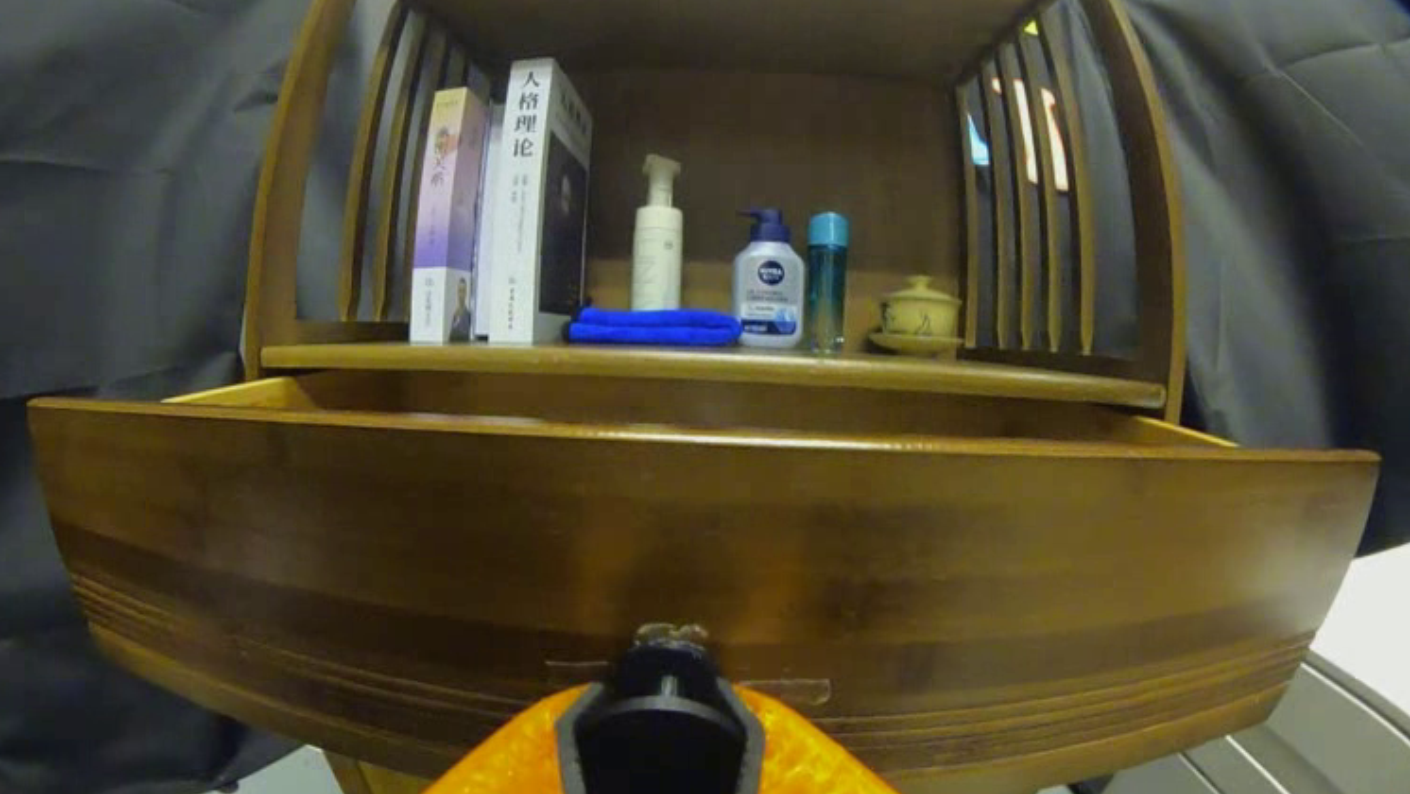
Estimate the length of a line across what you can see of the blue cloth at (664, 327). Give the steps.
Physical size ≈ 13.2 cm
Opposite edges: (571, 324), (740, 330)
Size in pixels = √((740 − 571)² + (330 − 324)²) = 169 px
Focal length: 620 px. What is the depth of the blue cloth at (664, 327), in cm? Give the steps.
Distance = focal length × physical size ÷ size in pixels = 620 × 13.2 ÷ 169 = 48.4 cm
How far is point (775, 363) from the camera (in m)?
0.292
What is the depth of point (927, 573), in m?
0.149
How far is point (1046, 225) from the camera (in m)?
0.406
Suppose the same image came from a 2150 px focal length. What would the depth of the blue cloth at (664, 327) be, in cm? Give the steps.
Distance = focal length × physical size ÷ size in pixels = 2150 × 13.2 ÷ 169 = 167.9 cm
